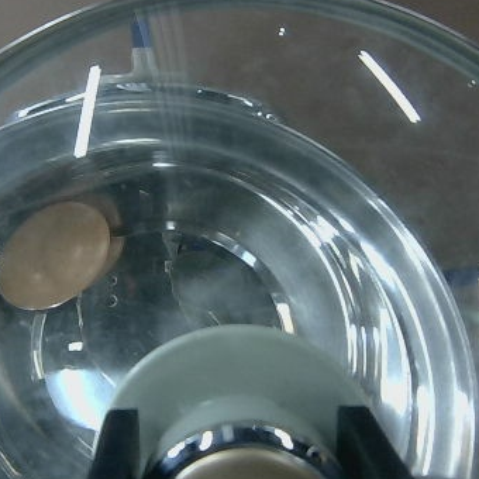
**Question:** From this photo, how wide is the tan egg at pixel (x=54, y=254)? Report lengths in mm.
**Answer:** 51 millimeters

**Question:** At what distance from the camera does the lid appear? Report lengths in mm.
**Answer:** 242 millimeters

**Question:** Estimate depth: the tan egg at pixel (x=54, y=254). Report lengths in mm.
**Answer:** 264 millimeters

